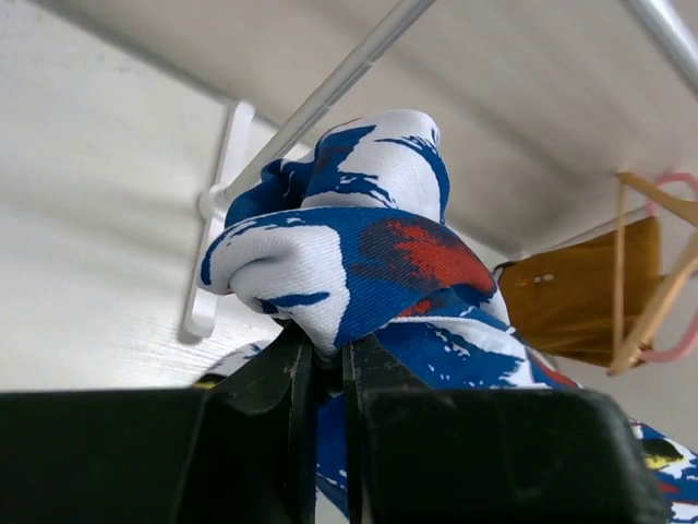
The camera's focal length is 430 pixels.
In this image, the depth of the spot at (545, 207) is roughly 0.897 m.
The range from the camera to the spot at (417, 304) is 0.137 m.
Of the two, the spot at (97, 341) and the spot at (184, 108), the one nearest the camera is the spot at (97, 341).
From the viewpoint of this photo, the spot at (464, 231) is 0.942 m away.
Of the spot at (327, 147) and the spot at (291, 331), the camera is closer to the spot at (291, 331).
